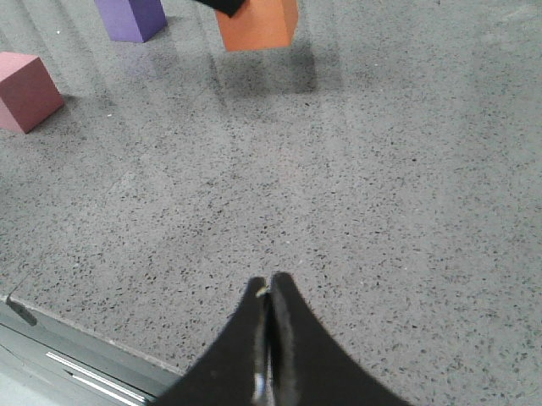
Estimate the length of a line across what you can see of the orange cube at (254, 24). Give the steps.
True span ≈ 7.2 cm
Opposite edges: (219, 27), (296, 21)
Apparent span = √((296 - 219)² + (27 - 21)²) = 77 px
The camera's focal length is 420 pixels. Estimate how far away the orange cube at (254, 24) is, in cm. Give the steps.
Distance = focal length · true span / apparent span = 420 · 7.2 / 77 = 39.3 cm
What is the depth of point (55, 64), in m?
0.556
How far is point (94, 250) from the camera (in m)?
0.316
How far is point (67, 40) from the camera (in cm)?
60.9
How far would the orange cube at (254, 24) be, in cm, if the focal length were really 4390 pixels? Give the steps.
Distance = focal length · true span / apparent span = 4390 · 7.2 / 77 = 410.5 cm
